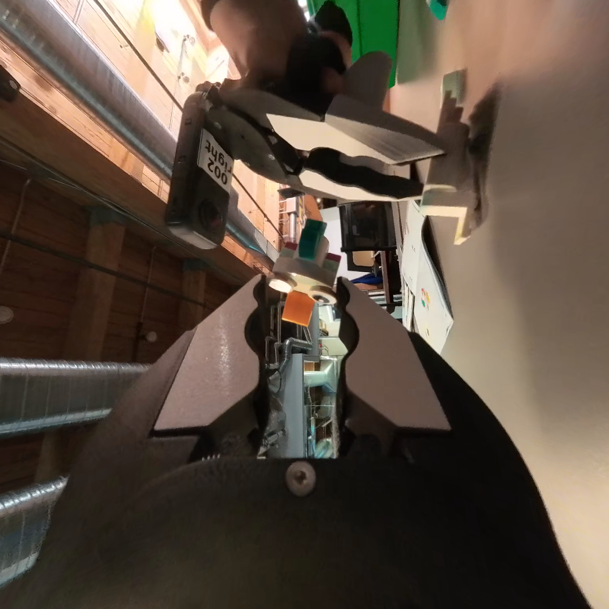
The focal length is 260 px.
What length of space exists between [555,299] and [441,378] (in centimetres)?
5.1

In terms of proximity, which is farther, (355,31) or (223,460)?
(355,31)

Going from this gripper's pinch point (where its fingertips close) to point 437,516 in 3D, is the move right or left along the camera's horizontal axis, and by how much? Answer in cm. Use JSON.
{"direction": "right", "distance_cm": 2.3}

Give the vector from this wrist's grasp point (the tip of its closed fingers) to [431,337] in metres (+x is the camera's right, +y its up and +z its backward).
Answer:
(0.151, -0.054, -0.151)

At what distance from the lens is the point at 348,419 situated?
77 mm

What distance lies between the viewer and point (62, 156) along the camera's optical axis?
1953 millimetres

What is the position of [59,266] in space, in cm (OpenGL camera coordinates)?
(-221.6, 34.5, -230.7)

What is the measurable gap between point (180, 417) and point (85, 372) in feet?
8.136

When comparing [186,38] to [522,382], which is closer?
[522,382]

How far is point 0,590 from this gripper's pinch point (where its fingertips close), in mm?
2768

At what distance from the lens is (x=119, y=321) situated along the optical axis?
9.134 feet

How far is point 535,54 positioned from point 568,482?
14.5cm

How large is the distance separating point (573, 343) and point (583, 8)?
9.0 cm

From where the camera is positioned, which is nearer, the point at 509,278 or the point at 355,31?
the point at 509,278

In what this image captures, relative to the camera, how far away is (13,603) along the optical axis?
57.34 inches

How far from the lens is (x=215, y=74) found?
465.9 cm

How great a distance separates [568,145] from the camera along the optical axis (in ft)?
0.245

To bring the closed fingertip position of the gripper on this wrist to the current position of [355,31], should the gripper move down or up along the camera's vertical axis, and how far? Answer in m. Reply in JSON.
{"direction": "up", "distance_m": 0.335}

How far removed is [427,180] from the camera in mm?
138

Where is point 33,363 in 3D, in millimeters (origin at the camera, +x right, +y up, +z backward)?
(-1741, -376, -1640)

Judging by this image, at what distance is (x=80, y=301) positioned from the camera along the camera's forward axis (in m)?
2.379

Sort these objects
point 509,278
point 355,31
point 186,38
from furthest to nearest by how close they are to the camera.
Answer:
point 186,38 > point 355,31 > point 509,278

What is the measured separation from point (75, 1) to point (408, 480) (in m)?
4.660

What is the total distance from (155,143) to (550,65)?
10.115ft

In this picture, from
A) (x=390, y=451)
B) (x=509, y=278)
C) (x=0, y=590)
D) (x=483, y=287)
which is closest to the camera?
(x=390, y=451)

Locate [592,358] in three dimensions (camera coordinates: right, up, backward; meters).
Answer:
(0.083, -0.016, -0.073)

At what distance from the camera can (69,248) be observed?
2414mm
